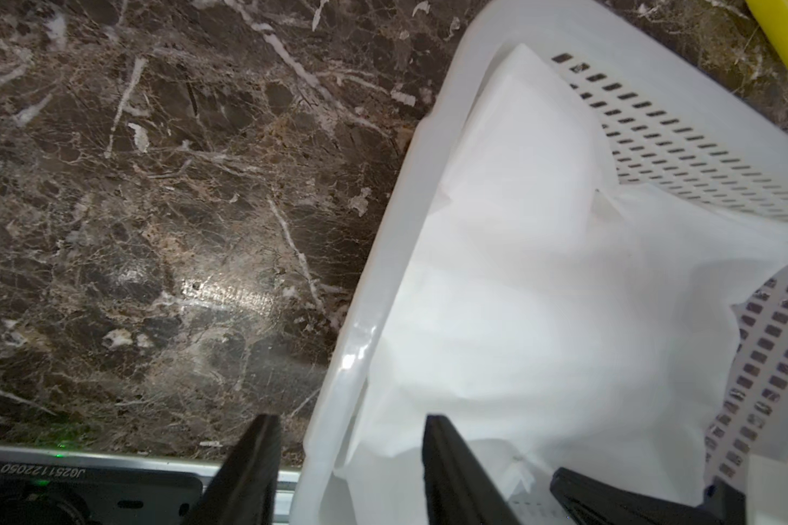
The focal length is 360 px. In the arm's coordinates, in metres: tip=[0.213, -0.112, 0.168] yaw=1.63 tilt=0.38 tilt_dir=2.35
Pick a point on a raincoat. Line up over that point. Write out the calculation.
Raincoat: at (546, 309)
Going straight down, the gripper lands at: (286, 255)
Error right in the picture: about 0.183 m
Error up in the picture: about -0.045 m
Picture right, in the arm's axes = (cos(yaw), sin(yaw)) = (cos(1.63), sin(1.63)) = (-0.059, 0.998)
Picture up, in the arm's axes = (-sin(yaw), cos(yaw)) = (-0.998, -0.059)
Move = error right * picture right + error up * picture up = 0.183 * (-0.059, 0.998) + (-0.045) * (-0.998, -0.059) = (0.034, 0.185) m
Goal = tip + move = (0.213, -0.112) + (0.034, 0.185) = (0.247, 0.073) m
Length of the move = sqrt(0.034^2 + 0.185^2) = 0.188 m
Already lined up (within 0.02 m)? 0.188 >= 0.02, so no
